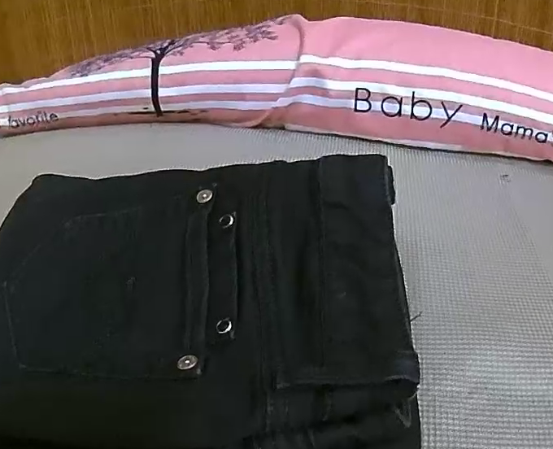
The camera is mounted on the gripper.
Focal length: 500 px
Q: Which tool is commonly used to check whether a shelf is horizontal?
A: A spirit level
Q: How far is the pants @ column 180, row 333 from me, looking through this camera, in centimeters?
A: 22.9 cm
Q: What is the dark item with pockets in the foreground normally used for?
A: It is normally worn as clothing on the lower body.
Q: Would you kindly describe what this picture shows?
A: The picture shows folded black pants on a light grey textured surface, with a pink, white-striped fabric item bearing a tree design and lettering behind them.
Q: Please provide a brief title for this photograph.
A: Folded garment beside printed fabric
